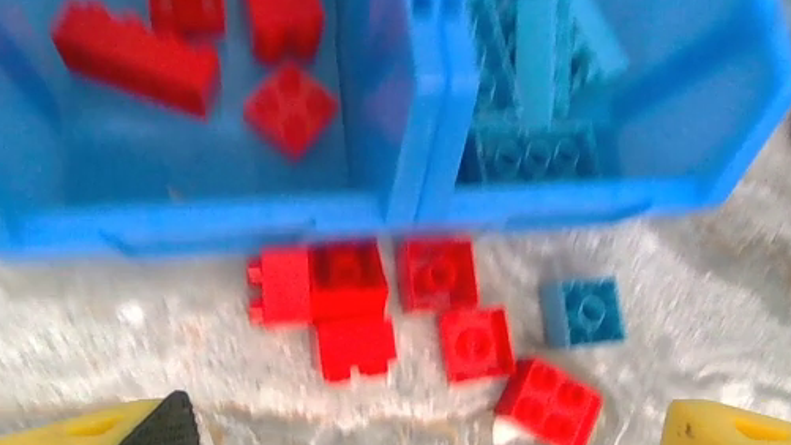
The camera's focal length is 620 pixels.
- What's the blue brick seen at (x=581, y=310)'s width in cm?
= 3.7
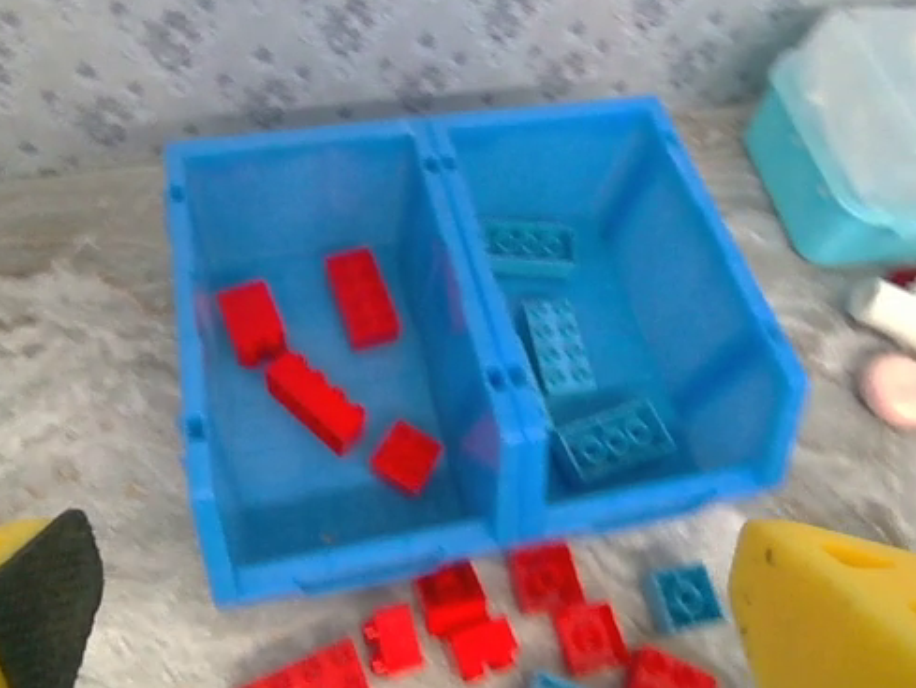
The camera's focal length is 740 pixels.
- What's the bright blue plastic bin seen at (x=677, y=321)'s width in cm?
= 30.0
